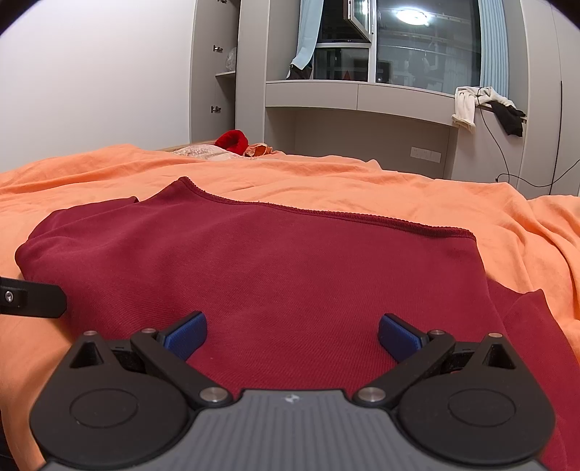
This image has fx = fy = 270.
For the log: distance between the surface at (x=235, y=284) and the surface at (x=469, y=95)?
183 cm
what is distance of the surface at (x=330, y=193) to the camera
42 cm
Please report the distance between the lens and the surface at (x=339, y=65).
209 cm
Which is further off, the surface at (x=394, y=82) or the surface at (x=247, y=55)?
the surface at (x=394, y=82)
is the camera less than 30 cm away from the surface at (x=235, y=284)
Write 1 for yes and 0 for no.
1
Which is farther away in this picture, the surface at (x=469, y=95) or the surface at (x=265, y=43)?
the surface at (x=265, y=43)
